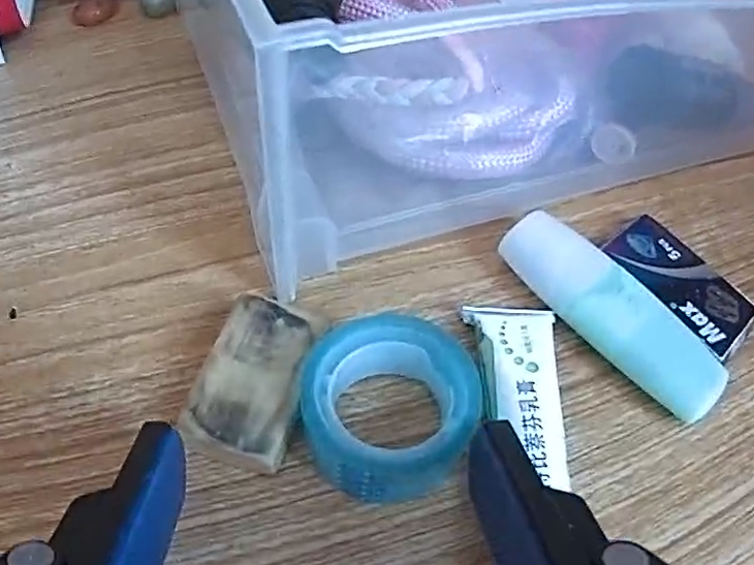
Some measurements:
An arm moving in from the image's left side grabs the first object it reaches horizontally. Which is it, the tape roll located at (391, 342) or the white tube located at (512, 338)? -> The tape roll
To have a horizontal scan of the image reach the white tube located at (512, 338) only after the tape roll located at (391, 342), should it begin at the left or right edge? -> Left
